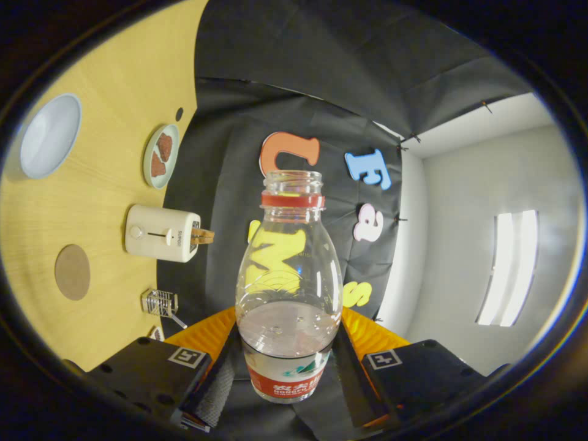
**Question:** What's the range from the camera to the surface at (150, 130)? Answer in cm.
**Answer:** About 36.1 centimetres.

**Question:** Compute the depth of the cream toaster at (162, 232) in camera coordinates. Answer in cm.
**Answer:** About 36.3 centimetres.

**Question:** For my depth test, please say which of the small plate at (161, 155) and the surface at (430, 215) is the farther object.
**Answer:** The surface at (430, 215).

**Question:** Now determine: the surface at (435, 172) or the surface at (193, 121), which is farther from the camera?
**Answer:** The surface at (435, 172).

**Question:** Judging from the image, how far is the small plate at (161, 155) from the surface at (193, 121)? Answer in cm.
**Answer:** About 37.5 centimetres.

